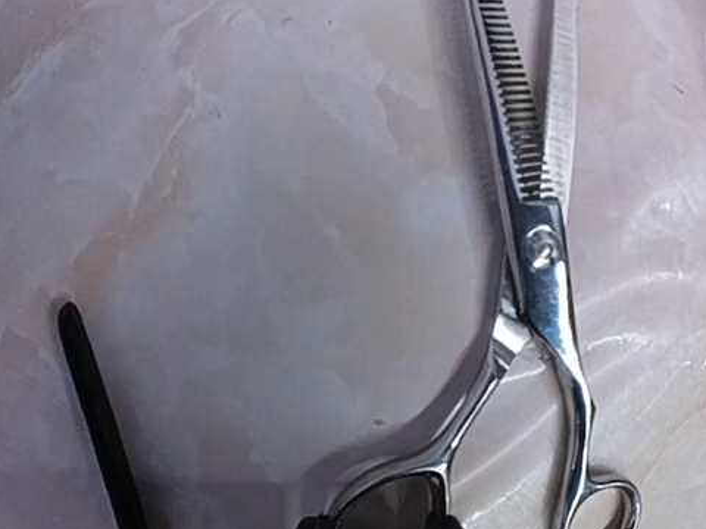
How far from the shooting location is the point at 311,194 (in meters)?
0.100

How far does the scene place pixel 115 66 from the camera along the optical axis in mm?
97

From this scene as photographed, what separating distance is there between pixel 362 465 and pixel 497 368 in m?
0.035

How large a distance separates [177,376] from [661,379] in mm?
109

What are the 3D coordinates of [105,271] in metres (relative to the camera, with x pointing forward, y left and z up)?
(0.098, 0.050, -0.001)

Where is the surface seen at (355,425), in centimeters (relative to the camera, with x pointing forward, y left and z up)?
(10.2, 0.0, -3.3)

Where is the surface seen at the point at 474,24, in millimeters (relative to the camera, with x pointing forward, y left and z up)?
(101, -25, 51)

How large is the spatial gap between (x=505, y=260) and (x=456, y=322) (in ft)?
0.053

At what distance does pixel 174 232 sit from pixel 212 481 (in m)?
0.052

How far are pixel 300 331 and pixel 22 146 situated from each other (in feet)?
0.240

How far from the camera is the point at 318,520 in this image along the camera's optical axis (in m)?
0.088

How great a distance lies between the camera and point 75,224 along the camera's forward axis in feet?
0.318

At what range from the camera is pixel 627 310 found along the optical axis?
10.5cm

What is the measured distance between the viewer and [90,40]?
96 millimetres

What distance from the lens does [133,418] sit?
99 millimetres

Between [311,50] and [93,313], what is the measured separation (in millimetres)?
70

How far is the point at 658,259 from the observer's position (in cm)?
10.5

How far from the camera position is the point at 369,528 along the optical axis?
10.2cm
